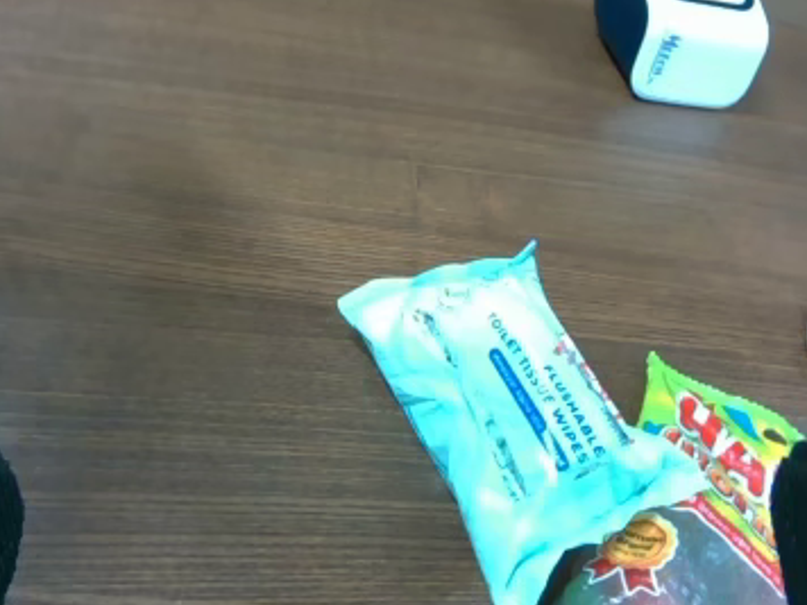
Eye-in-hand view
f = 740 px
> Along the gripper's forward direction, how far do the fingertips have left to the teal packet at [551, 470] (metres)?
Around 0.095 metres forward.
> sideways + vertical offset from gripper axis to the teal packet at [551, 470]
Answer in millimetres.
You'd move 45 millimetres to the right and 90 millimetres down.
